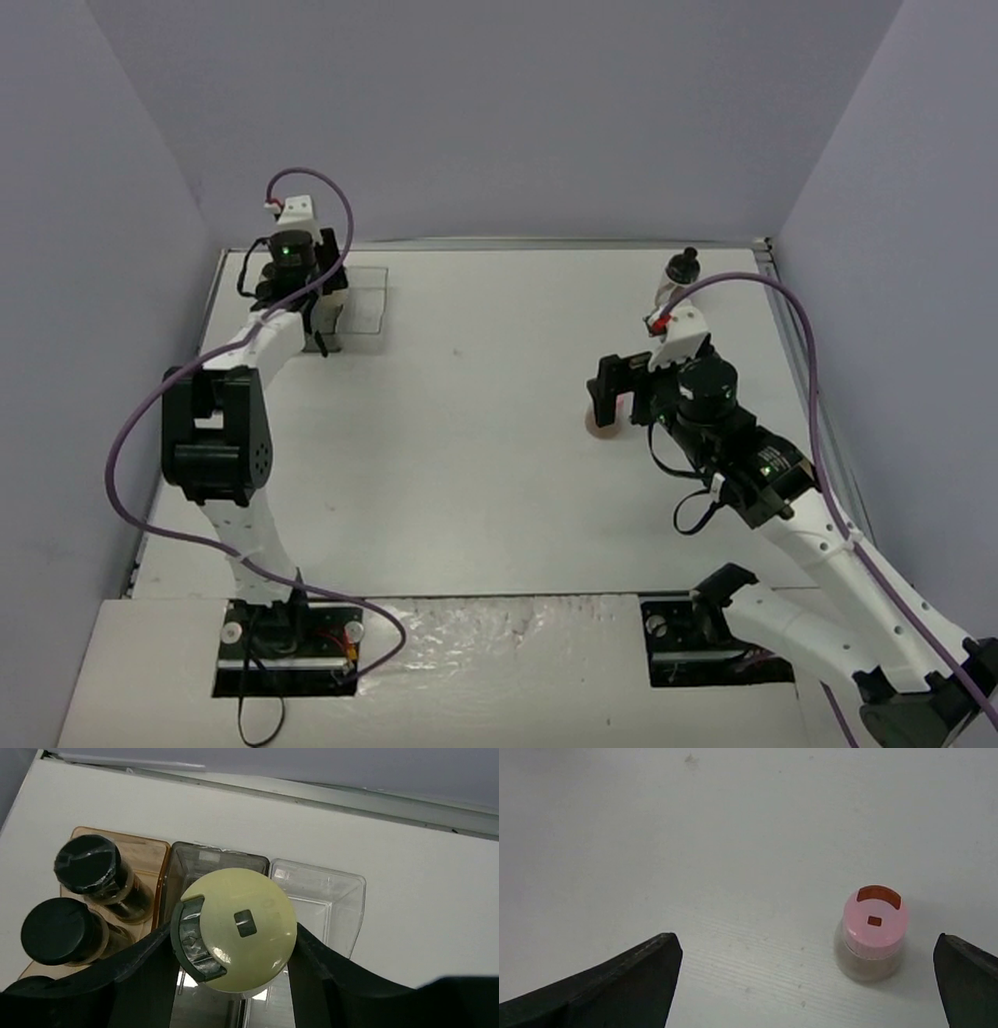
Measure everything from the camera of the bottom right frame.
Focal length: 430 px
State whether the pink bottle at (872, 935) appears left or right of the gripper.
I'm going with right.
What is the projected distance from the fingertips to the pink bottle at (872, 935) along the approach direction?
Close to 0.084 meters.
